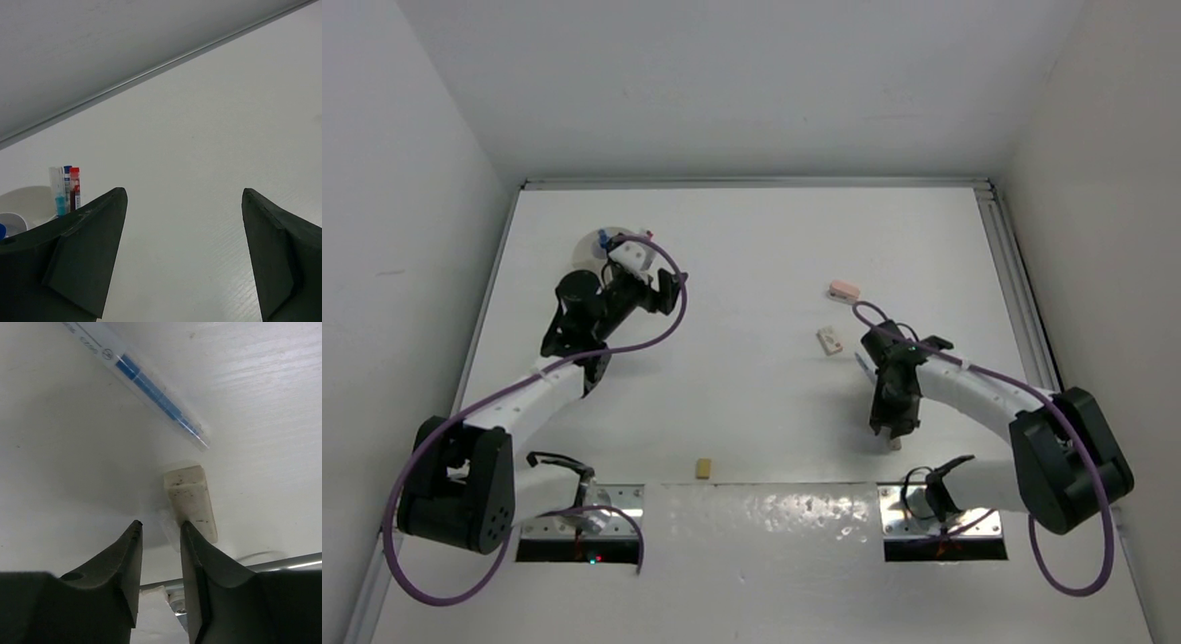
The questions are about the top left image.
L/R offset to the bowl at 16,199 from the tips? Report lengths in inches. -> Should be 7.4 inches to the left.
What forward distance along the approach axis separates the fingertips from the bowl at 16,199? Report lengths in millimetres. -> The bowl at 16,199 is 69 millimetres ahead.
